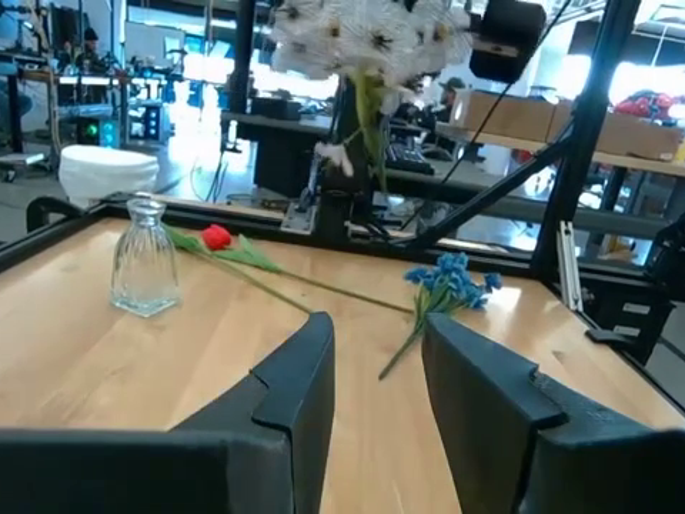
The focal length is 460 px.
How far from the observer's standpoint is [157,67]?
4275mm

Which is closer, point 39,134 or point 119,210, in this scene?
point 119,210

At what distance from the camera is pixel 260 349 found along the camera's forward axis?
45.8cm

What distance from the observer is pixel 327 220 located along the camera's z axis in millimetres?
772

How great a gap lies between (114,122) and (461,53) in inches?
181.55

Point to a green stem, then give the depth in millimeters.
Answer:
[253,257], 679 millimeters

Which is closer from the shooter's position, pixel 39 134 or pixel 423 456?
pixel 423 456

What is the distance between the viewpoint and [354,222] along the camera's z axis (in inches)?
32.32

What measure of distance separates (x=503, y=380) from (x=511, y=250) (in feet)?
2.829

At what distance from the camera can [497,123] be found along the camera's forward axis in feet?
8.037

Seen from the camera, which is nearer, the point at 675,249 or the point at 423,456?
the point at 423,456

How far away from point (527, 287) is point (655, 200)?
8.665ft

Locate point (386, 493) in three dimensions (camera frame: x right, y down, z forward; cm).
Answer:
(2.9, 16.0, 30.9)

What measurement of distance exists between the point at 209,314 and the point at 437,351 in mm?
445

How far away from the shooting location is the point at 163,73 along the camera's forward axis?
14.056ft

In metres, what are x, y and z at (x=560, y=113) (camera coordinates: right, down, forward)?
(1.095, -0.722, 2.338)

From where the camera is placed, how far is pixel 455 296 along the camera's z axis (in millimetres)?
633

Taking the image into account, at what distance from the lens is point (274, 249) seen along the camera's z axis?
74.5cm
